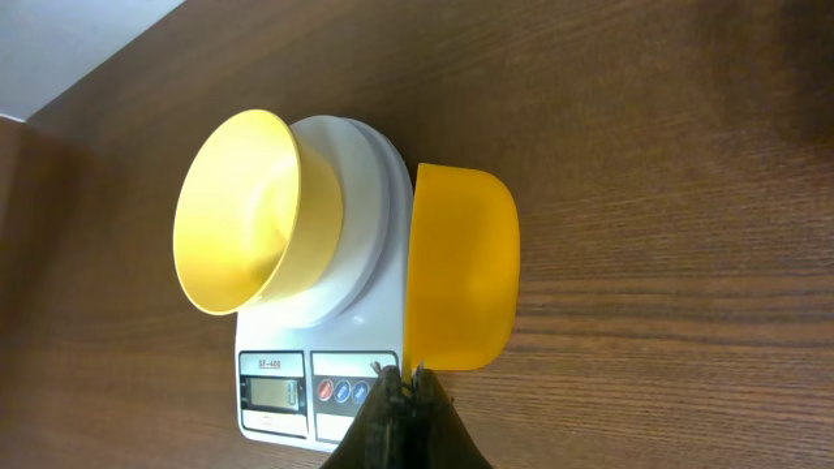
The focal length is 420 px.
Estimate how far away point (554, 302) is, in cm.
21.9
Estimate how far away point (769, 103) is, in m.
0.186
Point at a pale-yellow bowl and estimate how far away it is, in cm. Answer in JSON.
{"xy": [258, 206], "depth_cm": 29.5}
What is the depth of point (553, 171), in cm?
23.3
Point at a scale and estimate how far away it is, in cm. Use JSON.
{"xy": [308, 349], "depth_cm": 27.3}
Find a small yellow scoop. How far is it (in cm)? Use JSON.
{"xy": [464, 253], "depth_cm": 9.8}
